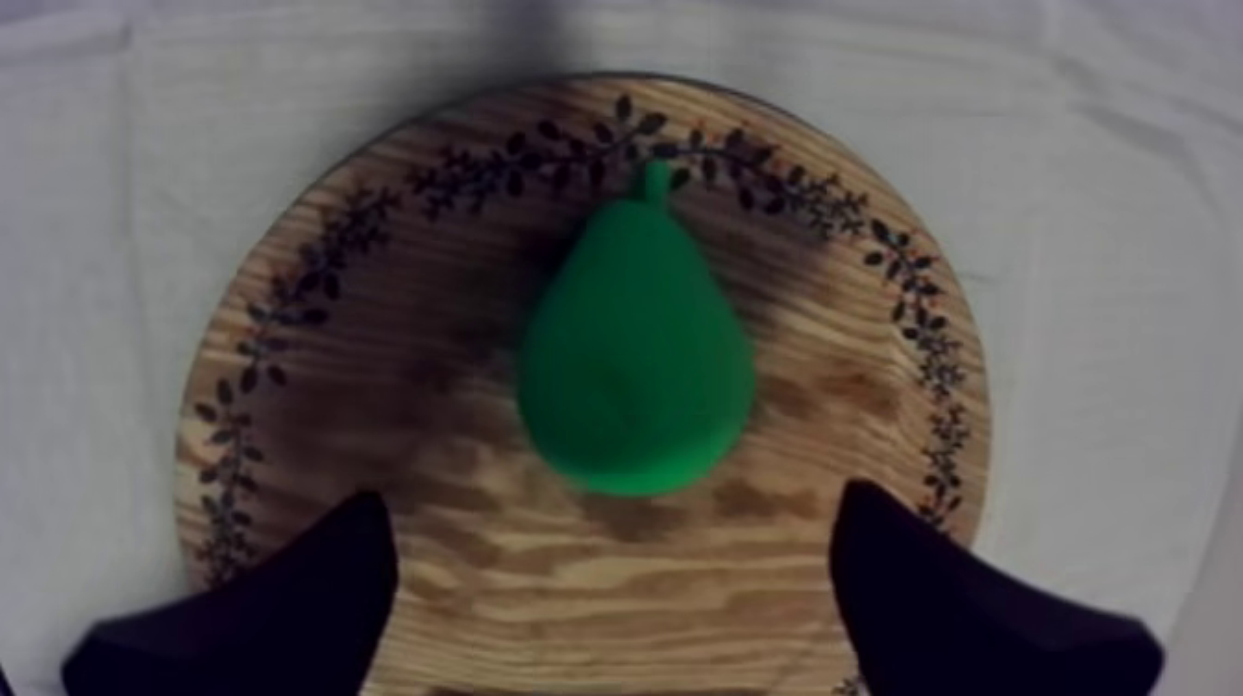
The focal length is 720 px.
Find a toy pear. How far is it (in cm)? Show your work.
Location: (633, 361)
Edges: (573, 244), (685, 486)
Size in pixels = √((685 - 573)² + (486 - 244)²) = 267 px
Physical size ≈ 7.0 cm
Depth = focal length · physical size / size in pixels = 720 · 7.0 / 267 = 18.9 cm
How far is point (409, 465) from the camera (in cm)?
22.2
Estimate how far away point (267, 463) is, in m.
0.207
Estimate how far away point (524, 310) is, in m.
0.216
